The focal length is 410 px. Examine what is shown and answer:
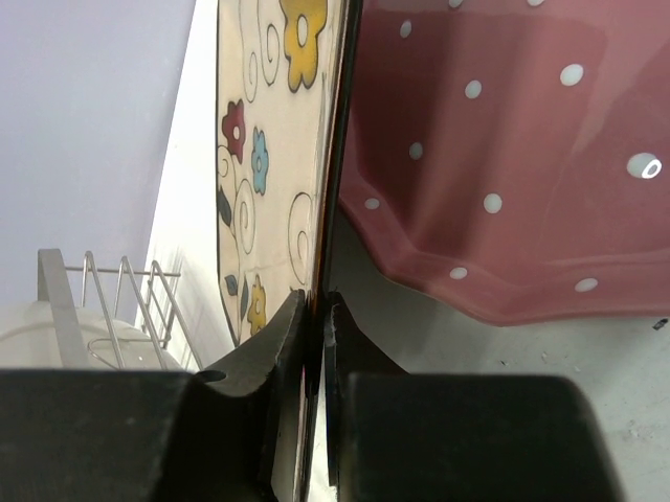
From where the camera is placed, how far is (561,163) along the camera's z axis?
4.87 inches

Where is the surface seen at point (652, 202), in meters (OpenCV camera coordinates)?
(0.083, -0.014, 0.106)

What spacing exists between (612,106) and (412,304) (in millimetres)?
103

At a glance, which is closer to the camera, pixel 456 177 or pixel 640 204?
pixel 640 204

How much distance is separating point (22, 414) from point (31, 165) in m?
0.43

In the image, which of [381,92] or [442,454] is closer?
[442,454]

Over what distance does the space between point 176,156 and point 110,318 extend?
174 millimetres

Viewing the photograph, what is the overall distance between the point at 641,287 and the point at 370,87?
0.13m

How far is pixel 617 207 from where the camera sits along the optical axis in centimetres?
11.3

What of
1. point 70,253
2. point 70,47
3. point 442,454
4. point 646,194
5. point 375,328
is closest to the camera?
point 442,454

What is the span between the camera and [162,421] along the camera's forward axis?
34 millimetres

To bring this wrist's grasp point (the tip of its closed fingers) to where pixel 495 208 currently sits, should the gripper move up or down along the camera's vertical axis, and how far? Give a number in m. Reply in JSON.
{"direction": "up", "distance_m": 0.033}

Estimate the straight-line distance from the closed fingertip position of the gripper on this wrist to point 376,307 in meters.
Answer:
0.06

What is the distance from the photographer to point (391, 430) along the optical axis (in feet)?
0.11

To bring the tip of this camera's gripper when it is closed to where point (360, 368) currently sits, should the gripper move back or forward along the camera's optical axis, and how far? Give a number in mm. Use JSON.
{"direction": "back", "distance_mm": 68}

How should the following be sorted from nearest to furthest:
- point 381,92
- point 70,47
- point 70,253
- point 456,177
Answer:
point 456,177, point 381,92, point 70,47, point 70,253

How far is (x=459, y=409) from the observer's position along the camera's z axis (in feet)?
0.11

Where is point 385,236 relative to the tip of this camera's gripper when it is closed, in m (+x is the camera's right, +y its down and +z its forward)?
(0.027, -0.025, 0.020)

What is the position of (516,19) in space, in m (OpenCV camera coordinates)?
(0.059, -0.078, 0.132)

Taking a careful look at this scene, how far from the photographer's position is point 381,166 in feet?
0.59

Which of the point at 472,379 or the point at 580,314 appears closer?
the point at 472,379

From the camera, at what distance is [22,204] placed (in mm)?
386

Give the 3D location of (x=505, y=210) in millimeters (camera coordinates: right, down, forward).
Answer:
(57, -16, 138)

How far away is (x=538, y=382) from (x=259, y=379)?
0.169 feet

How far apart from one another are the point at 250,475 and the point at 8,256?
469 millimetres

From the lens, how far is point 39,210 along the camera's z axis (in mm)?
398

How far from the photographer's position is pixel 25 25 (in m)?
0.31
